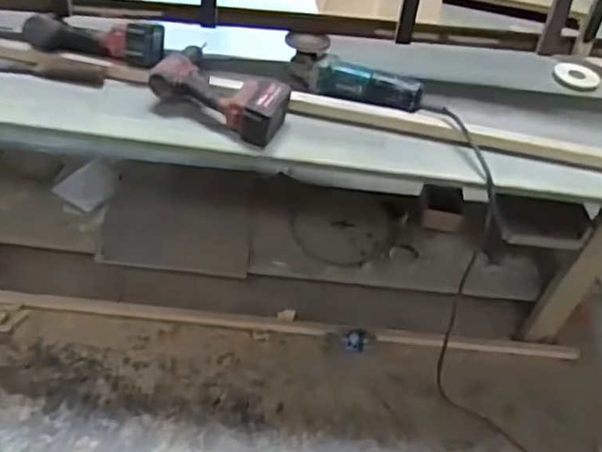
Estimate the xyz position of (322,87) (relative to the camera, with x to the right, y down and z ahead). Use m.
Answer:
(0.039, -0.265, 1.222)

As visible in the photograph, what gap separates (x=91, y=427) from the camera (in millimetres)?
1414

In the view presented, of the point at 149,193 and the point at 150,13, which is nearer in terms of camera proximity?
the point at 150,13

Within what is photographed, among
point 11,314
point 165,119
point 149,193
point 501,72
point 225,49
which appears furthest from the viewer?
point 149,193

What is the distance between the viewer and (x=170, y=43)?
123.4 cm

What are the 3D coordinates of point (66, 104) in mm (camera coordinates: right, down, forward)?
(-440, -228, 1150)

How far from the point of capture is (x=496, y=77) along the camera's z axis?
1.434m

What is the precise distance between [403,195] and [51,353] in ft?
3.637

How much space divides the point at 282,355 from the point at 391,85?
2.580ft

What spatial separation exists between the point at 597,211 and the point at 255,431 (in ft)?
3.147

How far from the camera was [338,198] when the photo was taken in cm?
183.6

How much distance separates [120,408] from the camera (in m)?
1.464

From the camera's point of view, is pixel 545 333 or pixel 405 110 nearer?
pixel 405 110

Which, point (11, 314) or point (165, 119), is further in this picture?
point (11, 314)

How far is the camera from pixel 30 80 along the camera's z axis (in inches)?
45.69

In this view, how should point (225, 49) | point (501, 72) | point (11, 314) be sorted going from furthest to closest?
point (11, 314) > point (501, 72) > point (225, 49)

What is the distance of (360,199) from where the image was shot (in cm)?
184.2

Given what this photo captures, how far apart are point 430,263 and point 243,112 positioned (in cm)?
97.2

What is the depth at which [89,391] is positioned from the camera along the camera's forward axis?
148.3cm

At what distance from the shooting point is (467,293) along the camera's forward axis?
5.928ft

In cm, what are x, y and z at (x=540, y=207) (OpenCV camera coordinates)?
(57.4, -4.1, 155.4)

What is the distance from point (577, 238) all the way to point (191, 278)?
985mm

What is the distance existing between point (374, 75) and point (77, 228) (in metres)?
0.947
